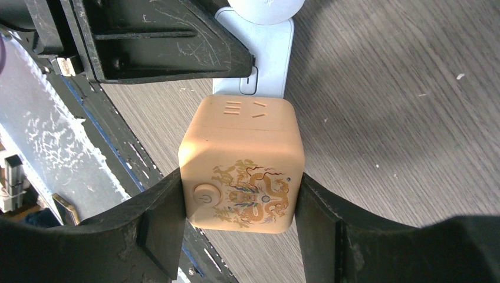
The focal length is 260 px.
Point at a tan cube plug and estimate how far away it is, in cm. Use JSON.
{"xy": [242, 150], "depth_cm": 10.7}
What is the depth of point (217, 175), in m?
0.114
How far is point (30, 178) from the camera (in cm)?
66.5
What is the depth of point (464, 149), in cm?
13.8
